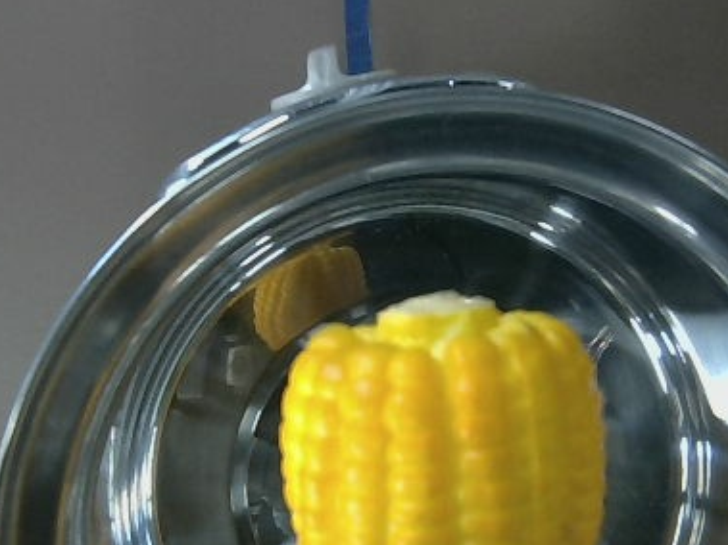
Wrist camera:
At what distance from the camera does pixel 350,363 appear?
123 millimetres.
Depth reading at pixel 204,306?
240 millimetres.
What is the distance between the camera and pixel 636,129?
222 millimetres.
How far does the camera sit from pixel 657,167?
227 millimetres.
